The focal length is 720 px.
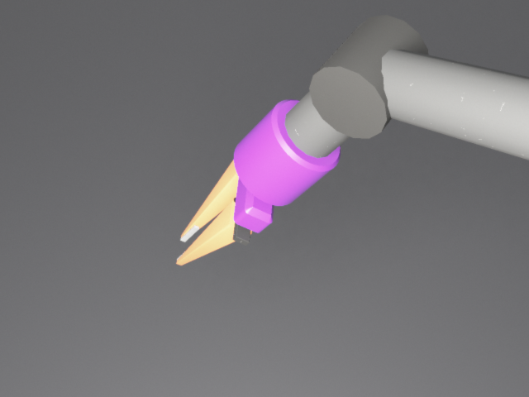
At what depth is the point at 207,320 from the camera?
0.92 meters

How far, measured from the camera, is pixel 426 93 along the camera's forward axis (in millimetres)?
429

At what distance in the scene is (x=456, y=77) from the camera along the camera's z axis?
1.373ft

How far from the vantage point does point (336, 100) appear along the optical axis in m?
0.47

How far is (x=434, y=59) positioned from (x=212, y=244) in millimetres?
257

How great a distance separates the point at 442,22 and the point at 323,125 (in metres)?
0.90

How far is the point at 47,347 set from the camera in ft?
2.98

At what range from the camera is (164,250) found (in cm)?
100.0

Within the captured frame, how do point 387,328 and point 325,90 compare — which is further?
point 387,328

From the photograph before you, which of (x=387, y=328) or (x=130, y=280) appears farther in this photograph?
(x=130, y=280)

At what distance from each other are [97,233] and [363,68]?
663mm

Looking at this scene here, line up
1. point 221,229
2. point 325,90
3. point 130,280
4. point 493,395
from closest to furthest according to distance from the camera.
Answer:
point 325,90
point 221,229
point 493,395
point 130,280

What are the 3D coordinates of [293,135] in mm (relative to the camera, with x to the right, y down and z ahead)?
(21, -46, 516)

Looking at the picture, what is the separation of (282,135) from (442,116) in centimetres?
13.0

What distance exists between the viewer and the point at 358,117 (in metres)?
0.47

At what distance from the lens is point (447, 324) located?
904 mm

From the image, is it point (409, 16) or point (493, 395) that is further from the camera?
point (409, 16)

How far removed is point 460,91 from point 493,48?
90.8 cm

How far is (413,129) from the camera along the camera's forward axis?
3.711 ft

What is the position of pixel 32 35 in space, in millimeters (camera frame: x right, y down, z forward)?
(-432, -303, 1336)

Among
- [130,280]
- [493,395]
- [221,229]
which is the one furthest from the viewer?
[130,280]

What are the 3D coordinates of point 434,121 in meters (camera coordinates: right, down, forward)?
(0.102, -0.046, 0.432)
